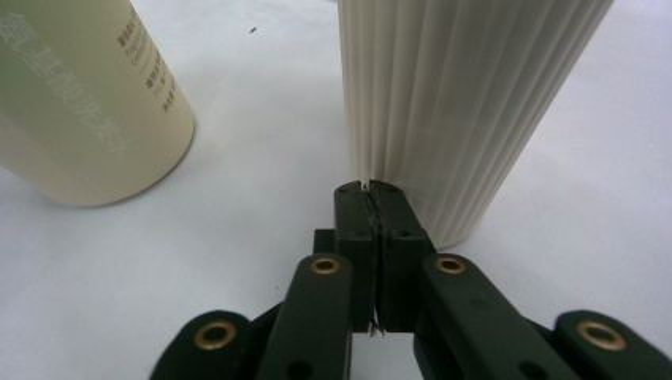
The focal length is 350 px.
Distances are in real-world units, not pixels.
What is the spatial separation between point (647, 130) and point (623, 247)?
66 mm

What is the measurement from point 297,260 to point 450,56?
9.8cm

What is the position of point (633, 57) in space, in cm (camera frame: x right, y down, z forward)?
(15.8, -7.0, 18.2)

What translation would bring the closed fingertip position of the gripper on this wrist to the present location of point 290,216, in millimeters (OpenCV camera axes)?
(-28, 5, 34)

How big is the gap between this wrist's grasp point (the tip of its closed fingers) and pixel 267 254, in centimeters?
4.8

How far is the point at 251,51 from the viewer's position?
0.210 metres

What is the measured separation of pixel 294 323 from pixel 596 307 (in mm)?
117

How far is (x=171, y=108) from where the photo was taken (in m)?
0.151

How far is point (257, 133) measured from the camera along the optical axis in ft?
0.568

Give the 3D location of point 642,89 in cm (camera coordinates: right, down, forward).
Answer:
(15.2, -5.0, 16.9)

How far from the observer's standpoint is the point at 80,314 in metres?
0.130

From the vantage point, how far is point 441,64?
60 mm

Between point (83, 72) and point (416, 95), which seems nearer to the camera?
point (416, 95)

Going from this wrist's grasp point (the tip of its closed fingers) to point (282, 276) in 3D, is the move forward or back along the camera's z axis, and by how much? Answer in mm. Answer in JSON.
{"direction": "forward", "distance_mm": 20}

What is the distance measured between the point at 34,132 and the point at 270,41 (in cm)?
13.7

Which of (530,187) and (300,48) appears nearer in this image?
(530,187)

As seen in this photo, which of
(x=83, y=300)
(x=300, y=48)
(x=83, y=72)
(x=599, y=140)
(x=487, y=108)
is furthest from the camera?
(x=300, y=48)

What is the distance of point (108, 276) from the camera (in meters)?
0.138

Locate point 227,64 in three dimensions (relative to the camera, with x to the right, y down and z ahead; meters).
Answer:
(-0.064, -0.075, 0.205)

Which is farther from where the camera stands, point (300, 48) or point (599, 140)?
point (300, 48)

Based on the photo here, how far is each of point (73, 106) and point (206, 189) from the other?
0.192 ft

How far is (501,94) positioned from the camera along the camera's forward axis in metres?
0.063

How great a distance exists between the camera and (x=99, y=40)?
11.2 centimetres

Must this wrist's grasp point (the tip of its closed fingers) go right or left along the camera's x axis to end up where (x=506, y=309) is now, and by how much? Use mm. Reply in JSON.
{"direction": "right", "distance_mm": 20}

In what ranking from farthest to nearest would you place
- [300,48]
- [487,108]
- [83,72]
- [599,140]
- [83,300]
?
[300,48] → [599,140] → [83,300] → [83,72] → [487,108]

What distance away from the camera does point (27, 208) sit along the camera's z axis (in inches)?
6.27
